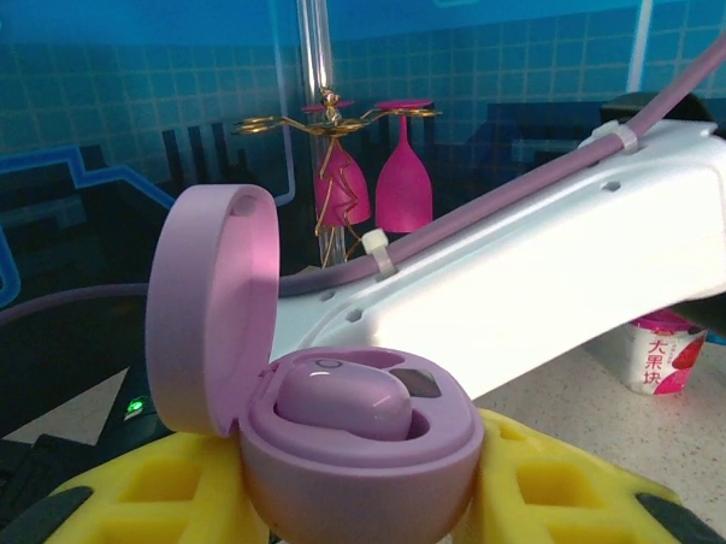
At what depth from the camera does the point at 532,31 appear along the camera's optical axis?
2.124ft

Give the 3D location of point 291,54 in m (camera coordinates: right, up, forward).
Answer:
(-0.123, 0.376, 0.803)

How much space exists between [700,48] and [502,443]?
2.250 feet

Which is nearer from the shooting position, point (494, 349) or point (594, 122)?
point (494, 349)

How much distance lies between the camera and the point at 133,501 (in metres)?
0.061

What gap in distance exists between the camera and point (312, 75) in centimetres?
83.1

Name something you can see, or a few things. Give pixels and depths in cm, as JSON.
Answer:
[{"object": "open purple case", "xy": [210, 306], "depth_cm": 5.7}]

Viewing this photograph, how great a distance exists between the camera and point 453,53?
715 mm

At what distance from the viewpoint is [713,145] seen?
146 millimetres

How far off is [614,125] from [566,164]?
0.135 feet

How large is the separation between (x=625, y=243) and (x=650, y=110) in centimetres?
5.6

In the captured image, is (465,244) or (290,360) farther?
(465,244)

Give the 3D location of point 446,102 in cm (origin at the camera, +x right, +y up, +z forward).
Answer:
(13.2, 27.0, 74.8)

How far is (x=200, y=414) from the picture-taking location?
2.40 inches

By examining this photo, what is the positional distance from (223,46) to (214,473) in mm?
743

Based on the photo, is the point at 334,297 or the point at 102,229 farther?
the point at 102,229

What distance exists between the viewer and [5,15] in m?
0.461

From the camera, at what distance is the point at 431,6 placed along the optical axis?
707mm
